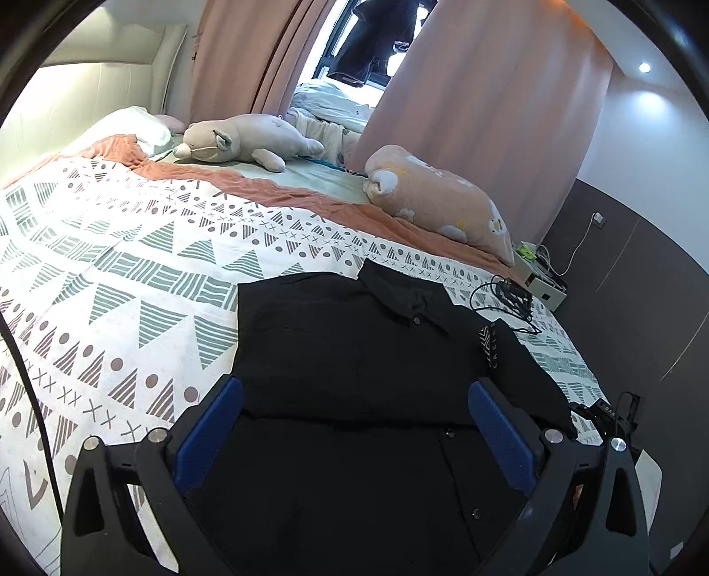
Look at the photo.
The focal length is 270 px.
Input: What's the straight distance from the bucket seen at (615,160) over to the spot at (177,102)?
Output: I can't find the bucket in this picture.
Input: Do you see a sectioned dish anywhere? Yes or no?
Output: No.
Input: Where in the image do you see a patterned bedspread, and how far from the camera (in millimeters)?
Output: (132,275), 283 mm
